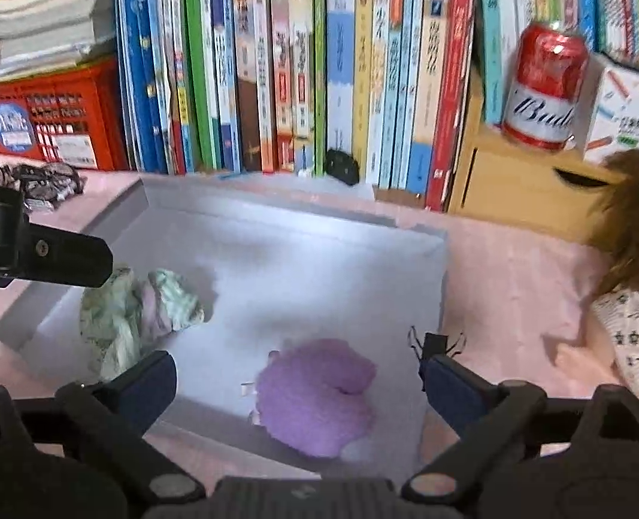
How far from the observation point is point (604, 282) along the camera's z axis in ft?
1.034

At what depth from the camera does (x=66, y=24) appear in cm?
36.0

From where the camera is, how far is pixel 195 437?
0.221 m

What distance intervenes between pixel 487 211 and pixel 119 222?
0.360m

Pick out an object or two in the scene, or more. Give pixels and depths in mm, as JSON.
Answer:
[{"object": "purple cloth", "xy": [316, 395], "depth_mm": 240}]

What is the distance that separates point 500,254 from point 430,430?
0.198 m

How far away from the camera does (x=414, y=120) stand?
429mm

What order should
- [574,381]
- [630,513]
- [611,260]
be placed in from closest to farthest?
[630,513], [574,381], [611,260]

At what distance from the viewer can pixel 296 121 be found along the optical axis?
45.6 centimetres

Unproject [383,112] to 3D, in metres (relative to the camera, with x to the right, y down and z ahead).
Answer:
(0.066, -0.149, 0.434)

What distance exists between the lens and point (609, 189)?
1.207 ft

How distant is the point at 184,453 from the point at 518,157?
369 mm

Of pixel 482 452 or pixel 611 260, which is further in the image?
pixel 611 260

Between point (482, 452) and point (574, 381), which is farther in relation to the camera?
point (574, 381)

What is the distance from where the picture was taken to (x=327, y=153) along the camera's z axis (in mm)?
487

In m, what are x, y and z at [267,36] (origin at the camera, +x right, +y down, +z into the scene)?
(-0.050, -0.219, 0.397)

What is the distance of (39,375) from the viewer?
0.273 m

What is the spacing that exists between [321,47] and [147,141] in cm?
22.6
